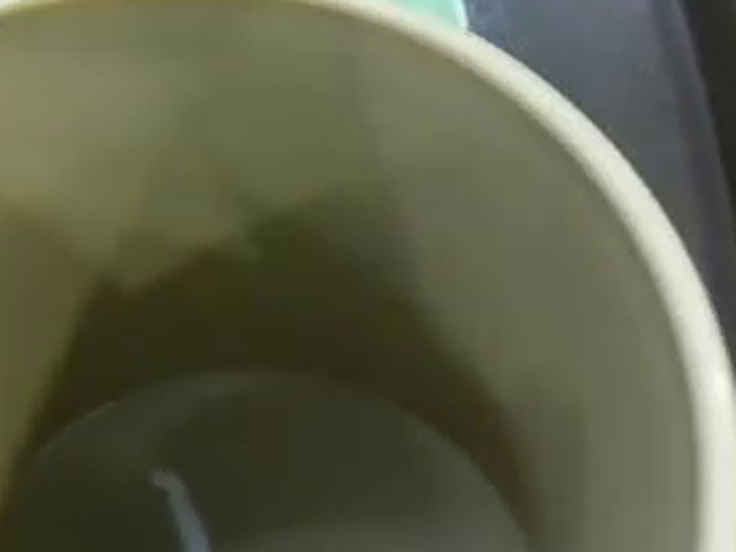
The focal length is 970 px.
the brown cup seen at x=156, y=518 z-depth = 15.5 cm
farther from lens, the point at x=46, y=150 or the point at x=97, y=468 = The point at x=97, y=468
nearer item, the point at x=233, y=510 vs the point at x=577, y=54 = The point at x=233, y=510
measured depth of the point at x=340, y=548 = 15.6 cm
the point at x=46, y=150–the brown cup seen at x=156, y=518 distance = 6.7 cm
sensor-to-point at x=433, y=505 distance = 15.1 cm
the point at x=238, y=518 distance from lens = 15.8 cm
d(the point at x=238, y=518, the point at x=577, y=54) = 19.6 cm
